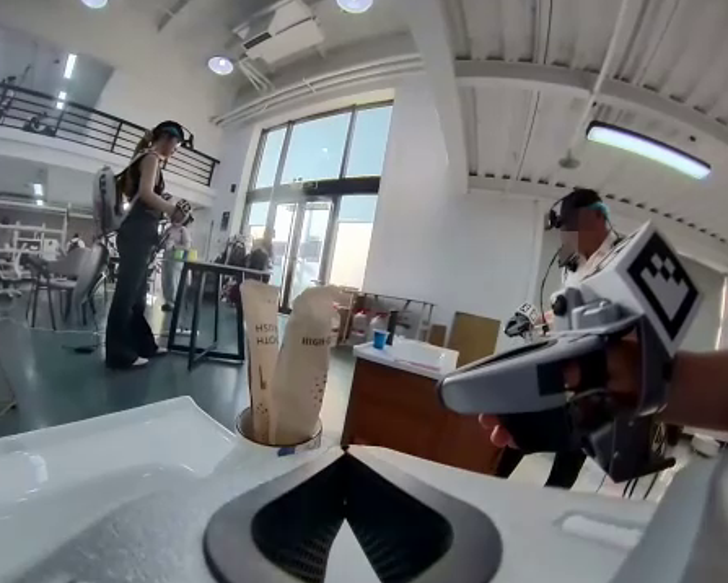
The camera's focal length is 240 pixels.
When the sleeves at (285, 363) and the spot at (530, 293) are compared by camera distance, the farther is the spot at (530, 293).
